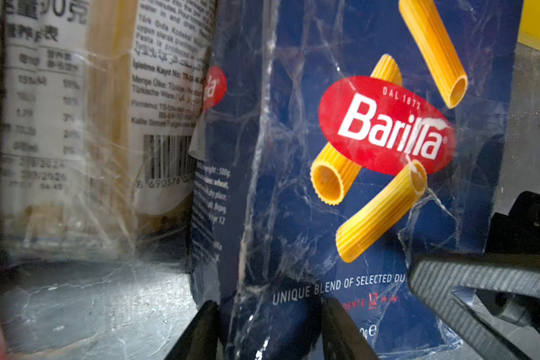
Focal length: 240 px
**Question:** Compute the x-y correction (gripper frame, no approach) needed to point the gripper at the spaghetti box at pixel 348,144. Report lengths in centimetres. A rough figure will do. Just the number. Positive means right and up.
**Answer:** [3, 6]

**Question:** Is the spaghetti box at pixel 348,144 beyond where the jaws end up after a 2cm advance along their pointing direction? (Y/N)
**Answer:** Y

